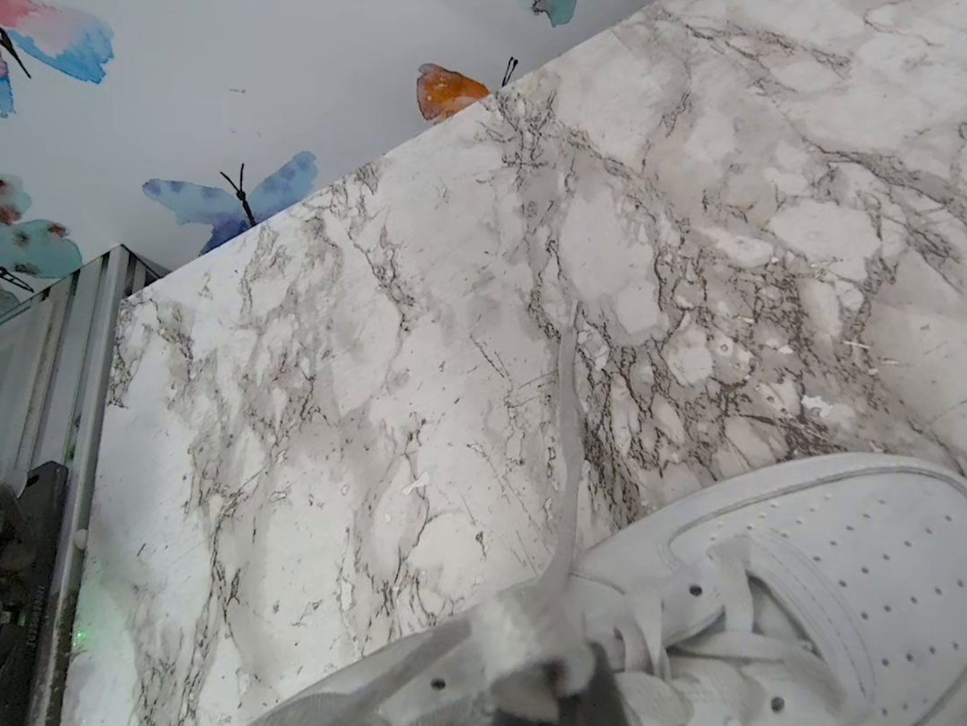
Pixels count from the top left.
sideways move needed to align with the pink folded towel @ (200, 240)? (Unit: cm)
The camera can't see the pink folded towel from here.
